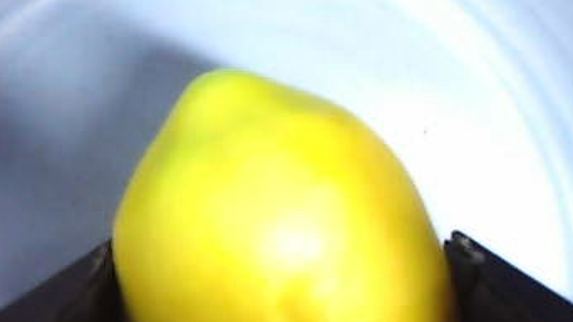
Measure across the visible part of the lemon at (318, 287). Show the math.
True size ~ 4.9 cm
Endpoints: (128, 316), (447, 268)
Size in the image = sqrt((447 - 128)**2 + (316 - 268)**2) = 323 px
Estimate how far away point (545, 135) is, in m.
0.216
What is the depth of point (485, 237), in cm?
21.6
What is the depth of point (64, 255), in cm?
20.2
